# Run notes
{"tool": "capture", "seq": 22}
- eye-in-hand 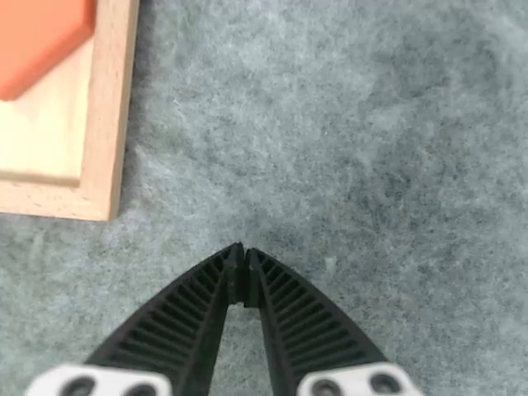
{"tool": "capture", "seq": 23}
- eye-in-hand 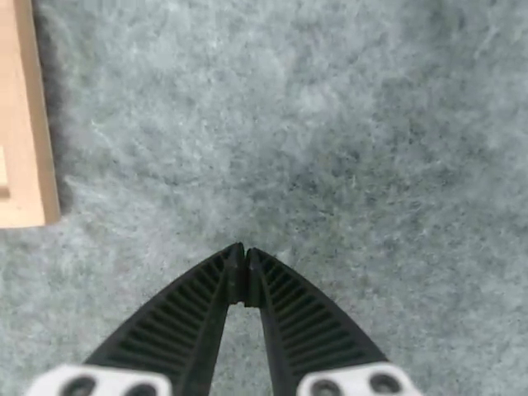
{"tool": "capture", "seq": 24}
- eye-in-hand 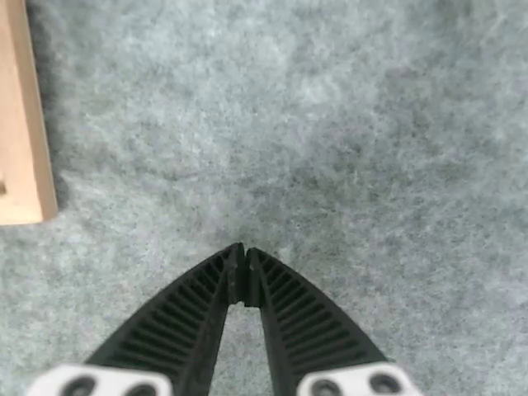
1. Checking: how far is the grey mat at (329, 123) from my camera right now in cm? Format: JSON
{"value_cm": 12.2}
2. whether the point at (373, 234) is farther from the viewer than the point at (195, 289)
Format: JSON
{"value": true}
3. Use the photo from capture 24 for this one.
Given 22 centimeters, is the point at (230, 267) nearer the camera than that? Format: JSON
{"value": true}
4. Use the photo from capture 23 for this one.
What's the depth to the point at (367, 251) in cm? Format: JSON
{"value_cm": 13.3}
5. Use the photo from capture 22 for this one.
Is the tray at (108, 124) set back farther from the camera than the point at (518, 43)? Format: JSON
{"value": false}
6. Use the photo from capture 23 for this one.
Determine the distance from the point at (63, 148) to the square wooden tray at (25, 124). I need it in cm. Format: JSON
{"value_cm": 1.4}
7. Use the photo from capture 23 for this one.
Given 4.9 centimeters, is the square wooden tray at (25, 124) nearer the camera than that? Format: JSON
{"value": false}
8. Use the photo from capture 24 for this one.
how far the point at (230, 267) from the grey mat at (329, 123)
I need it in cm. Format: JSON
{"value_cm": 5.6}
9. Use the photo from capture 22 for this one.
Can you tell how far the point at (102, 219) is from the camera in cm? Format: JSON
{"value_cm": 11.8}
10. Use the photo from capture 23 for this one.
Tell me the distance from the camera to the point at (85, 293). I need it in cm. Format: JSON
{"value_cm": 13.3}
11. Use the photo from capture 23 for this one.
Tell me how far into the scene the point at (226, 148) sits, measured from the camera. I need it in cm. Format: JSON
{"value_cm": 12.6}
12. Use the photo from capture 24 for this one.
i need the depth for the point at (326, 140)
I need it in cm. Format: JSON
{"value_cm": 12.3}
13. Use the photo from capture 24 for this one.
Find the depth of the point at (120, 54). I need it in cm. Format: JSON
{"value_cm": 11.7}
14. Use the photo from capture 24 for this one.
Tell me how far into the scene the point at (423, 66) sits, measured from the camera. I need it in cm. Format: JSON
{"value_cm": 12.0}
